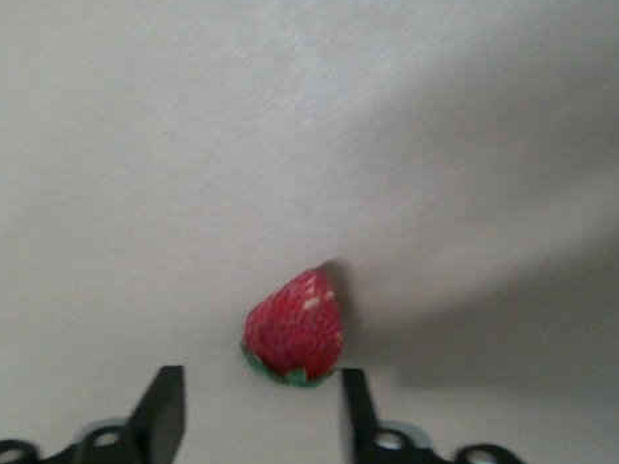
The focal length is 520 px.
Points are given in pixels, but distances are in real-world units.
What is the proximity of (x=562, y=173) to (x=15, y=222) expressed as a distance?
20.4 centimetres

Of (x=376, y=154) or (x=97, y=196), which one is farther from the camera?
(x=97, y=196)

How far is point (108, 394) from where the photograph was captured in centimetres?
22.0

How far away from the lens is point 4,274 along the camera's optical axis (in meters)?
0.219

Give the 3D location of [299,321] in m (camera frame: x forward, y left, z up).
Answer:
(0.167, 0.003, -0.029)

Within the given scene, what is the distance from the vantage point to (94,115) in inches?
7.27

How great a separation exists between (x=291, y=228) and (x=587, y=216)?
90mm

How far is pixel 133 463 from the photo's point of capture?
0.108 metres

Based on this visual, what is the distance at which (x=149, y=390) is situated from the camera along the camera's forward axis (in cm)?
14.0

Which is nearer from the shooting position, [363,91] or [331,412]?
[363,91]

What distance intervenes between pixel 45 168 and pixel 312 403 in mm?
137

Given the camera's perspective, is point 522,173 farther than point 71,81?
No

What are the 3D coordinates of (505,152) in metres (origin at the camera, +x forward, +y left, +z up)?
(0.149, -0.057, 0.023)

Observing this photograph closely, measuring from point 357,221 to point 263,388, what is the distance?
0.076 metres

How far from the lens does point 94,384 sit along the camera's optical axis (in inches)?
8.70

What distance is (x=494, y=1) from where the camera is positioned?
139 millimetres

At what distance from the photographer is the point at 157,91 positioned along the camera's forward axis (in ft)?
0.574

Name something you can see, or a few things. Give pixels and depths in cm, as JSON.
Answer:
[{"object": "berry", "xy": [295, 329], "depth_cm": 16.8}]
